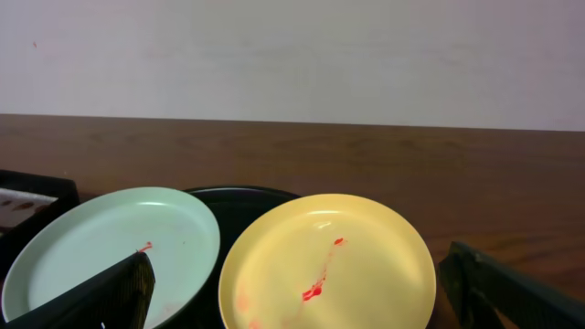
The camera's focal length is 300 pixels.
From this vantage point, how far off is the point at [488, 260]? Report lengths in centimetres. 7.8 centimetres
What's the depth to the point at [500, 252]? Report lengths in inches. 11.9 inches
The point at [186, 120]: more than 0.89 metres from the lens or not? no
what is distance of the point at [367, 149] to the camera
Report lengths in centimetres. 50.0 centimetres
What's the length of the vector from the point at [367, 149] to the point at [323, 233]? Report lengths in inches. 9.5 inches
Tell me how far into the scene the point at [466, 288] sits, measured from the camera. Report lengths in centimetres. 8.3 centimetres
